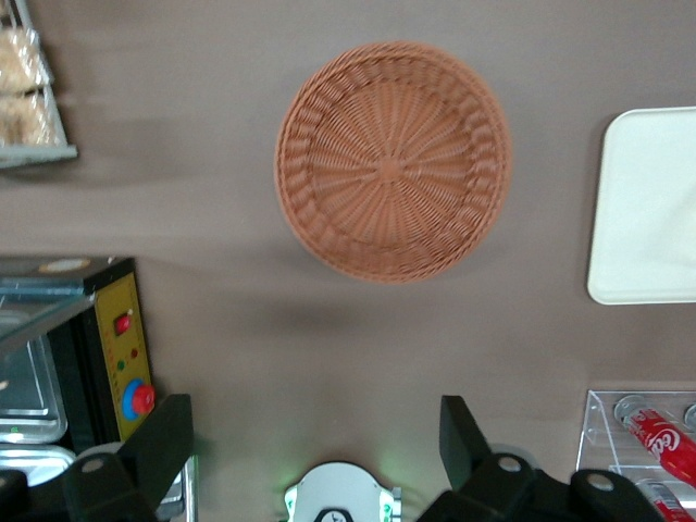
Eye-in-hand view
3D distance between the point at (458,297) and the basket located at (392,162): 0.220m
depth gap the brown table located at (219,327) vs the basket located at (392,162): 0.094m
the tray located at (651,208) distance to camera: 0.574m
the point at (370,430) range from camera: 0.696m
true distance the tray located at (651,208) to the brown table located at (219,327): 0.648m
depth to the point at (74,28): 0.549m
